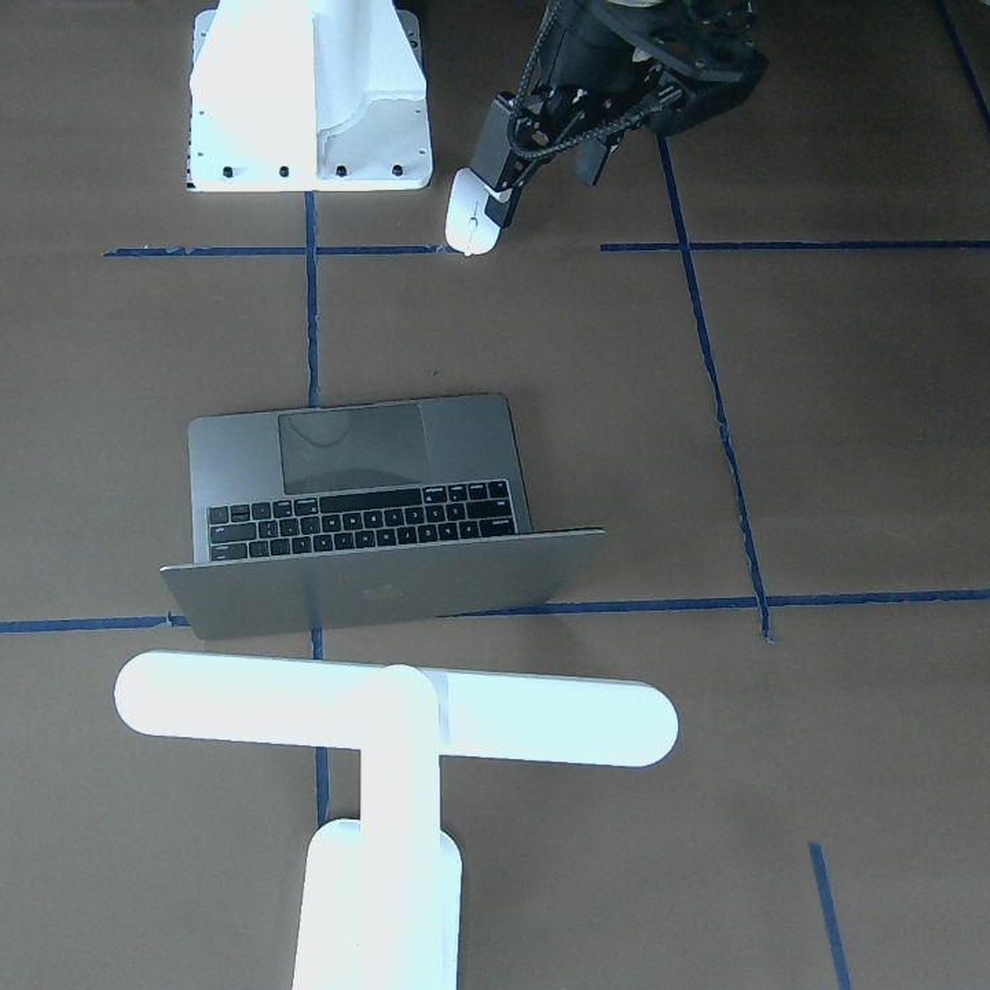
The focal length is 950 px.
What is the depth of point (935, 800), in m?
0.790
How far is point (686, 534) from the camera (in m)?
0.882
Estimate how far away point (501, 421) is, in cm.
91.7
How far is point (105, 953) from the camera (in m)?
0.721
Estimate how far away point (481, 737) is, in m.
0.466
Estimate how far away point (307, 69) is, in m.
0.945
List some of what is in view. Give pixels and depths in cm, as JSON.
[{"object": "grey open laptop", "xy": [268, 536], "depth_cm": 85.2}, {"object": "white desk lamp", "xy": [380, 904], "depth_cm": 42.2}]
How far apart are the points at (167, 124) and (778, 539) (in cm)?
78.3
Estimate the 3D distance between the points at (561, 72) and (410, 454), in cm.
38.6
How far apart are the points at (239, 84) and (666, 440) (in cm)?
59.8
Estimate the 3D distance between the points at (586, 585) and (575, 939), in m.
0.294
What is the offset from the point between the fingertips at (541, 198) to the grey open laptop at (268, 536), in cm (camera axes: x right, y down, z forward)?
-22.0, 25.6, 14.7
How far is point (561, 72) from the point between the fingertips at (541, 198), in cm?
12.4
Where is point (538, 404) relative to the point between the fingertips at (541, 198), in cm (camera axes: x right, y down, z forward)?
3.5, 13.0, 22.6
